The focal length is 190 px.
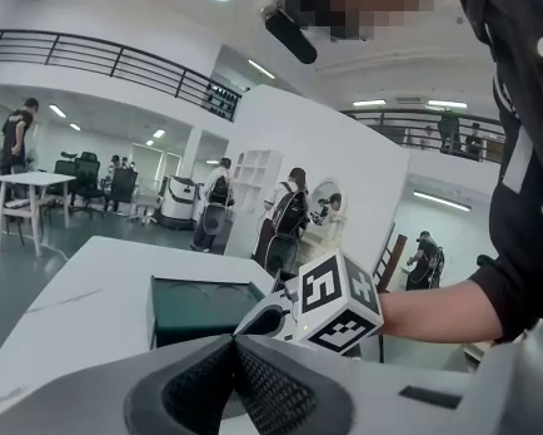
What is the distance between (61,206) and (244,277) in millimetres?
4175

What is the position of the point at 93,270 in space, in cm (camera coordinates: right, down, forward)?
(-44.7, 12.5, 33.4)

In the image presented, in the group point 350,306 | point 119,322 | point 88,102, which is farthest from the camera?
point 88,102

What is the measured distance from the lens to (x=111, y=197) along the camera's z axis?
8.597ft

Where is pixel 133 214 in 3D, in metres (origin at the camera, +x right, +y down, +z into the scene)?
(-2.799, -0.118, 3.223)

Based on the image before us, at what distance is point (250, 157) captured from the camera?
3.364m

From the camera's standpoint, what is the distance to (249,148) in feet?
12.578

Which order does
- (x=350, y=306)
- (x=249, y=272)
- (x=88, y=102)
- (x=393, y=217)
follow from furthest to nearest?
(x=88, y=102) → (x=393, y=217) → (x=249, y=272) → (x=350, y=306)

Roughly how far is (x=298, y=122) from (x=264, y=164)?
0.886m

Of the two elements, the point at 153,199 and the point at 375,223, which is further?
the point at 153,199

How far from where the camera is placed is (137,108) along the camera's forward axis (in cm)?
302.8

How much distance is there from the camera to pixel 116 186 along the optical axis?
2.786 meters

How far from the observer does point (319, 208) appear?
8.470ft

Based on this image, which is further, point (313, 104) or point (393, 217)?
point (313, 104)

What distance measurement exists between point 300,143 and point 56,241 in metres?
3.577

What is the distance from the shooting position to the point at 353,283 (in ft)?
0.593

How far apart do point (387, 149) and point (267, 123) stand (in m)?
2.269

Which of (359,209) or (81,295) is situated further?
(359,209)

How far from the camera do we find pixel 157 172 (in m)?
7.039

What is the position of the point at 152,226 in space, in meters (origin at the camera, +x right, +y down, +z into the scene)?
(-2.280, 0.127, 3.163)

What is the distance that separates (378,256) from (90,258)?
7.729ft

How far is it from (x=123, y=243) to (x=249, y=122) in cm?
405.3

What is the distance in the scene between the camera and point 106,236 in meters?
1.993
